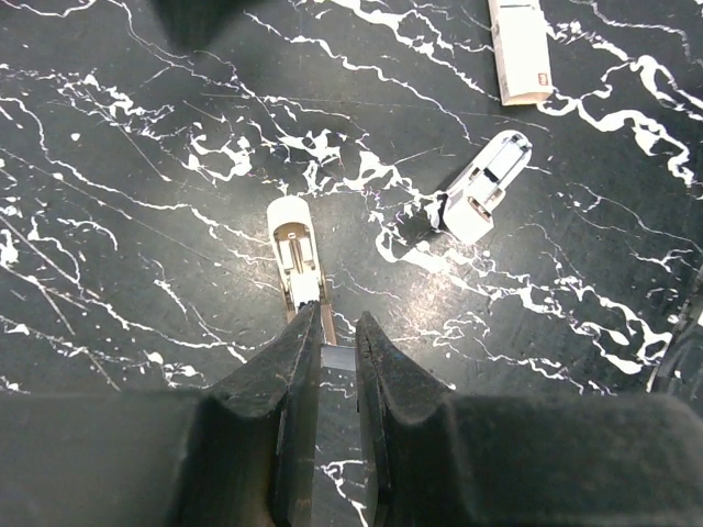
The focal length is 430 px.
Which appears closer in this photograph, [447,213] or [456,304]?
[447,213]

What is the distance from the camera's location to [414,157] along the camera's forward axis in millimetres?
284

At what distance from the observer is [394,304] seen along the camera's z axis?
0.28m

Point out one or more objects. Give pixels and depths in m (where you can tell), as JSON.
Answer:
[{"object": "stapler", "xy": [294, 247]}, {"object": "table", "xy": [132, 220], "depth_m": 0.268}, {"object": "small grey strip", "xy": [336, 357]}]

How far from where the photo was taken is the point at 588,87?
0.29m

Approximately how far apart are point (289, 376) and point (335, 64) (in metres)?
0.25

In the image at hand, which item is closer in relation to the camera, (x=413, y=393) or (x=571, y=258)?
(x=413, y=393)

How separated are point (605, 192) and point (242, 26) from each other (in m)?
0.27

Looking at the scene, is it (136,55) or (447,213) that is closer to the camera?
(447,213)

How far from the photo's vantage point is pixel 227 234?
0.894ft

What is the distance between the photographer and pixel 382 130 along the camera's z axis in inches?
11.11

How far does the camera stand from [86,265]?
26.5 centimetres

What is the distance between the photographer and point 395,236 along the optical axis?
0.28 metres

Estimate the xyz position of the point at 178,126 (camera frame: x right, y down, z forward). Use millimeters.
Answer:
(-105, -88, 271)

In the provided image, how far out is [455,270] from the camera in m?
0.28

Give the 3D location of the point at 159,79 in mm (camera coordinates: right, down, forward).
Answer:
(-117, -118, 271)

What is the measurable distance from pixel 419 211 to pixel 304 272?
89 mm

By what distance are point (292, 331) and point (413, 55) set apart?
237 mm
